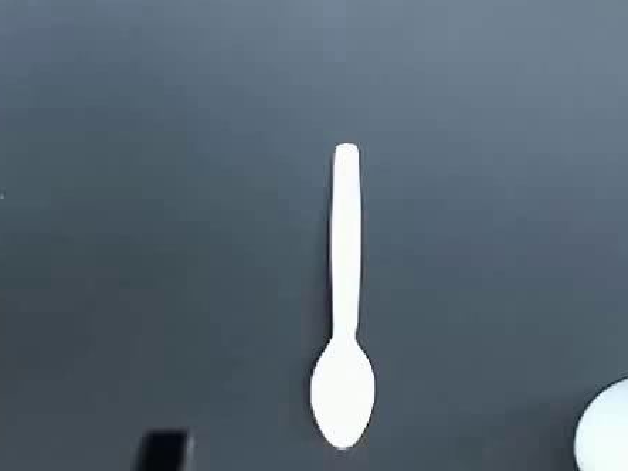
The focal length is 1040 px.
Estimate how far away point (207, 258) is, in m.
0.478
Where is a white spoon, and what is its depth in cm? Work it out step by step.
Location: (343, 369)
Edge pixels: (343, 143), (343, 449)
Size in pixels = 449 − 143 = 306 px
True size ≈ 15.2 cm
Depth = focal length × true size ÷ size in pixels = 1040 × 15.2 ÷ 306 = 51.7 cm
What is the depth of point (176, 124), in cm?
45.4
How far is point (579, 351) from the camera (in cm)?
54.1
